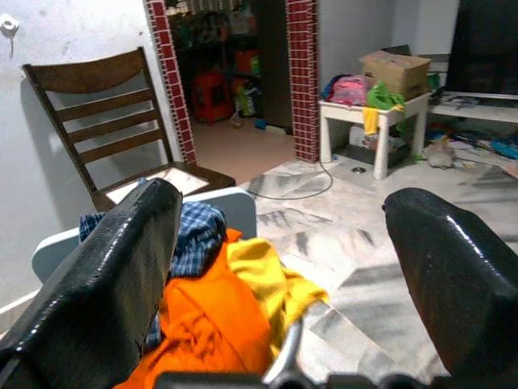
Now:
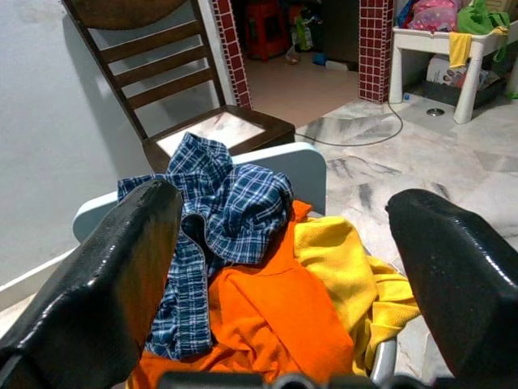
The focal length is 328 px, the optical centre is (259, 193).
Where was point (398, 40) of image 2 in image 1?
[324, 111]
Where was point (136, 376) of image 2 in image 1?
hidden
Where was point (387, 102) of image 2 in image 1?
[319, 161]
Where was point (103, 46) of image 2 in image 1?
[58, 107]
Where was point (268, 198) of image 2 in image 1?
[206, 223]
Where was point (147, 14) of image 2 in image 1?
[103, 82]
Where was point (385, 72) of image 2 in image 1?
[316, 136]
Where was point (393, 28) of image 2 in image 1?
[319, 101]
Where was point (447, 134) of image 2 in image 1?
[368, 188]
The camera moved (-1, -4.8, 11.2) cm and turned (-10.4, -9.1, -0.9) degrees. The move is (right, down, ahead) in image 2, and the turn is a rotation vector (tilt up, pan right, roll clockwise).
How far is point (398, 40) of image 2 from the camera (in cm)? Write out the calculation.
Match in image 1: (324, 111)
Lens distortion: small
Corrected for the turn = (324, 111) rotated by (10.4, 9.1, 0.9) degrees = (389, 40)
Parallax in x = 389 - 398 = -9 px, too small to triangulate
Depth by eye ≈ 159.3 cm
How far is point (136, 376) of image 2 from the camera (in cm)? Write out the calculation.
Match in image 1: hidden, so can't triangulate
Depth by eye ≈ 37.8 cm
